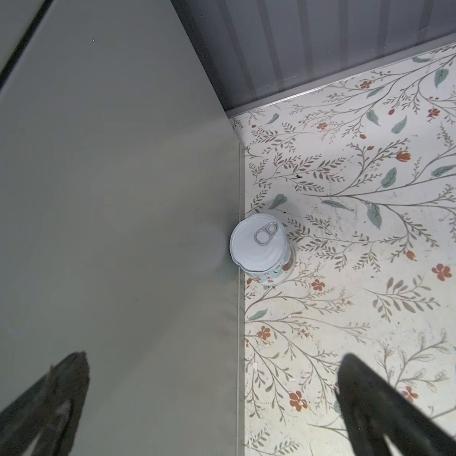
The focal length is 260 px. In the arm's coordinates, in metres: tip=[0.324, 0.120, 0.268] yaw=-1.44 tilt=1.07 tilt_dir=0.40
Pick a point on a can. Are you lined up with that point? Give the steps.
Can: at (262, 250)
Going straight down, the gripper lands at: (306, 379)
Offset right in the image ≈ -0.020 m
Offset up in the image ≈ 0.130 m
Image right, in the arm's axes = (cos(yaw), sin(yaw)) = (cos(-1.44), sin(-1.44)) = (0.130, -0.991)
Image up, in the arm's axes = (-sin(yaw), cos(yaw)) = (0.991, 0.130)
Move = offset right · image right + offset up · image up = -0.020 · (0.130, -0.991) + 0.130 · (0.991, 0.130) = (0.126, 0.037) m
Goal = tip + move = (0.324, 0.120) + (0.126, 0.037) = (0.450, 0.157) m
Distance to move = √(0.126² + 0.037²) = 0.131 m
Lined up (within 0.02 m)? 0.131 ≥ 0.02, so no
